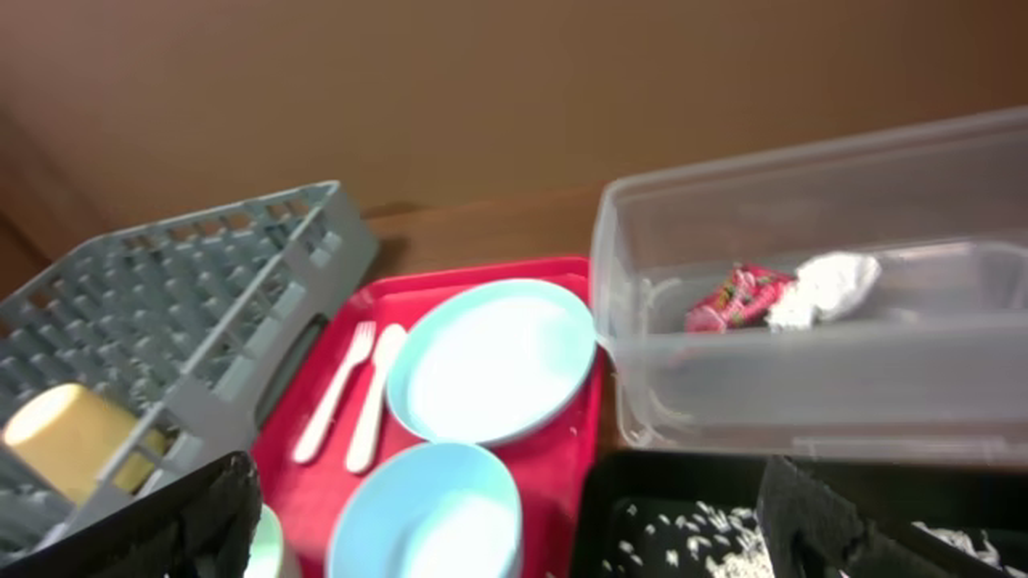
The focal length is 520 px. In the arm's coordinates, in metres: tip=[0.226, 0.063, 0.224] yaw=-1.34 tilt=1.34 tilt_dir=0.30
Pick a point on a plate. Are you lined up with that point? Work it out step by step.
Plate: pixel (493, 362)
Going straight down, the gripper lands: below the picture
Offset right in the picture ~ -0.085 m
Offset up in the picture ~ 0.259 m
Picture right, in the arm's axes = (cos(yaw), sin(yaw)) = (cos(-1.34), sin(-1.34)) = (0.229, -0.973)
Picture up, in the arm's axes = (-sin(yaw), cos(yaw)) = (0.973, 0.229)
Move = offset right * picture right + offset up * picture up = -0.085 * (0.229, -0.973) + 0.259 * (0.973, 0.229) = (0.233, 0.142) m
Target = tip + move = (0.226, 0.063) + (0.233, 0.142) = (0.459, 0.205) m
Distance to move = sqrt(0.233**2 + 0.142**2) = 0.273 m
Lined up (within 0.02 m)? 0.273 >= 0.02, so no
